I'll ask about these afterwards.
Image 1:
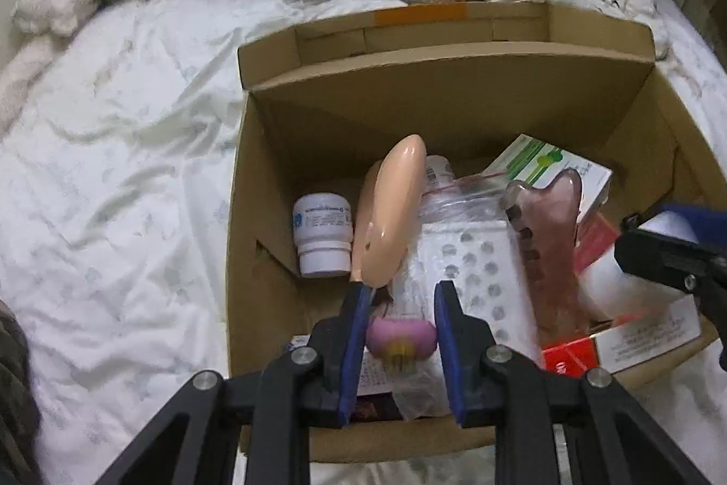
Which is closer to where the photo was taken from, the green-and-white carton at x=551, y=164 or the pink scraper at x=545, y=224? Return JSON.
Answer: {"result": "pink scraper"}
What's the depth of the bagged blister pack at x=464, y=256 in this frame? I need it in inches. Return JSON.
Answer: {"result_in": 6.9}
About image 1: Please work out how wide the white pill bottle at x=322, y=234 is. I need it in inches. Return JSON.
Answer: {"result_in": 1.5}
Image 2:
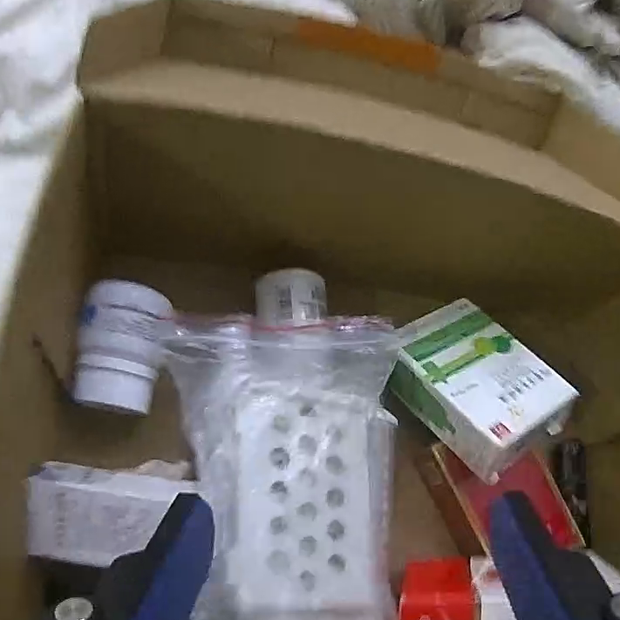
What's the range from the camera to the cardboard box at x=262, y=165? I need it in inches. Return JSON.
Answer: {"result_in": 7.7}
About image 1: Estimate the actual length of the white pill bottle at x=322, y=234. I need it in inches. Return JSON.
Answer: {"result_in": 2.1}
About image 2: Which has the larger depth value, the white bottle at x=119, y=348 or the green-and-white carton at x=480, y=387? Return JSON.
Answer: {"result": "green-and-white carton"}
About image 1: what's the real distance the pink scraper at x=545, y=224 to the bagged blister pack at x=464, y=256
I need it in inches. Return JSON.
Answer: {"result_in": 2.1}
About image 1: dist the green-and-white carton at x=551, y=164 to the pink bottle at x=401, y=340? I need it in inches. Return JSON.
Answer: {"result_in": 6.6}
